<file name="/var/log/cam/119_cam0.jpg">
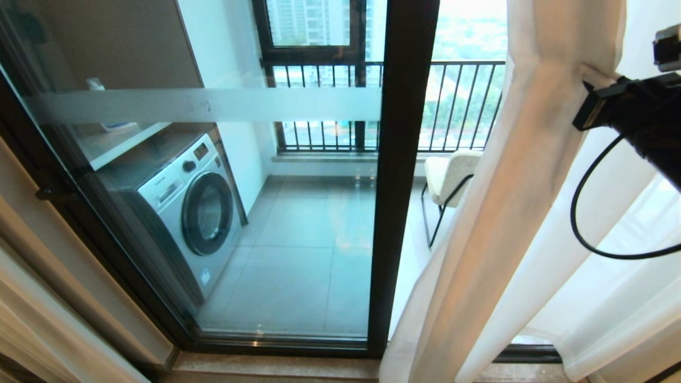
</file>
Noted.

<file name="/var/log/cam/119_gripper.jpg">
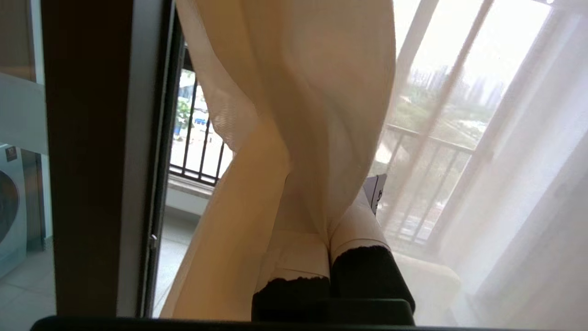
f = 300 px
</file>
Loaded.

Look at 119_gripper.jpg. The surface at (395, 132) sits 186 centimeters from the camera.
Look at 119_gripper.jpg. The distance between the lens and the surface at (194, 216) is 195 centimeters.
